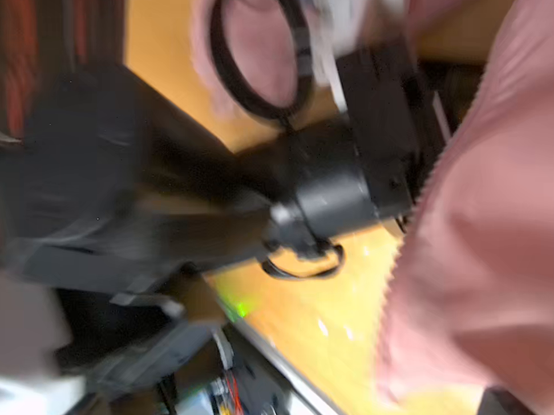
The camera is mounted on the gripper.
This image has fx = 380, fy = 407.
So which is further, the spot at pixel (x=7, y=405) or the spot at pixel (x=355, y=342)?
1: the spot at pixel (x=355, y=342) 2: the spot at pixel (x=7, y=405)
Answer: 1
Is the spot at pixel (x=300, y=172) nearer the camera than the spot at pixel (x=518, y=388), or is it the reverse?
1: the spot at pixel (x=300, y=172) 2: the spot at pixel (x=518, y=388)
Answer: 2
What's the camera depth reading for the spot at pixel (x=182, y=29)?
1: 14.7 inches 2: 24.5 inches
Answer: 1
Give me the depth of the spot at pixel (x=431, y=149).
1: 9.4 inches 2: 3.2 inches 3: 16.1 inches 4: 5.5 inches
Answer: 4
How far back from the lens is the spot at pixel (x=174, y=198)?
1: 2.4 inches 2: 1.2 inches 3: 4.8 inches 4: 9.5 inches
Answer: 3
Say how far the spot at pixel (x=518, y=388) is from the spot at pixel (x=355, y=342).
1: 2.3 inches 2: 1.3 inches 3: 4.1 inches 4: 7.2 inches
Answer: 4
